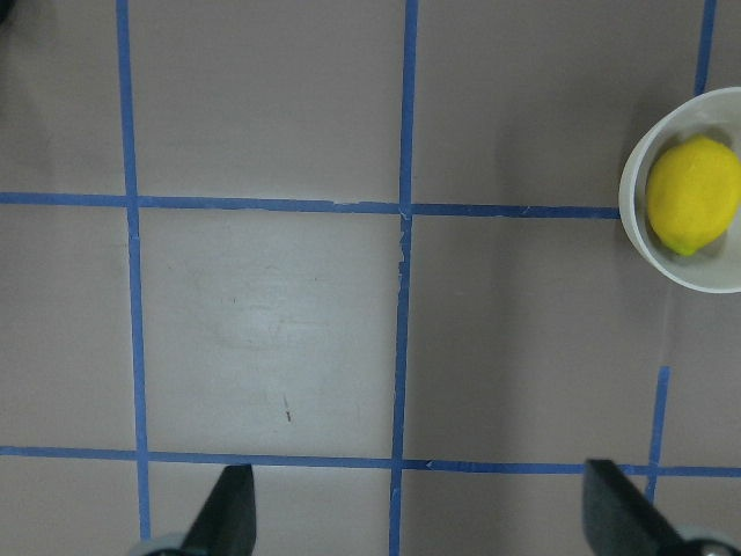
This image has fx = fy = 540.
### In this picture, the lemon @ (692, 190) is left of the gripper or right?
To center on the lemon @ (692, 190), the arm must translate right.

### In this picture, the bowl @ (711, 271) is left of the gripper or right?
To center on the bowl @ (711, 271), the arm must translate right.

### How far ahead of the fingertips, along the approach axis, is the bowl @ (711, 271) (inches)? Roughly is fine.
Ignoring sideways offset, the bowl @ (711, 271) is ahead of the fingertips along the approach axis by 11 in.

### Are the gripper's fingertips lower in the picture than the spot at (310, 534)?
No.

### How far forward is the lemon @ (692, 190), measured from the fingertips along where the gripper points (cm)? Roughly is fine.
Looking down the gripper's axis, the fingertips are behind the lemon @ (692, 190) by 26 cm.

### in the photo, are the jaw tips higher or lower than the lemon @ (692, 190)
The jaw tips are lower in the photo.

